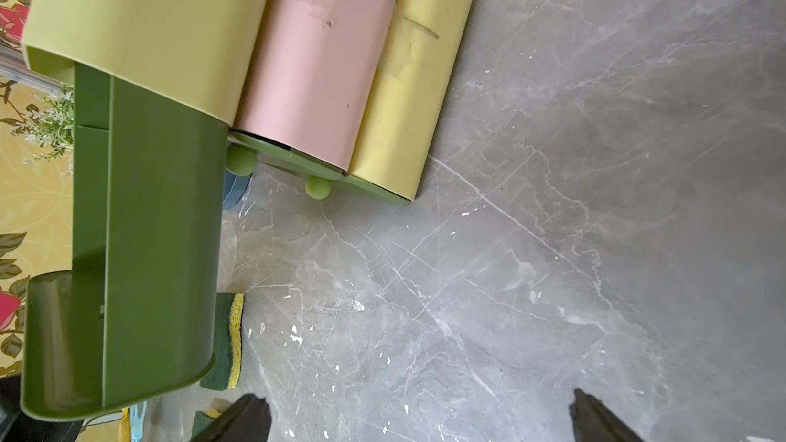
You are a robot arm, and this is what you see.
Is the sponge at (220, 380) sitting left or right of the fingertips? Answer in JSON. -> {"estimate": "left"}
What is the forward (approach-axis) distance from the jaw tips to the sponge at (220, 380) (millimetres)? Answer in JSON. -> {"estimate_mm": 215}
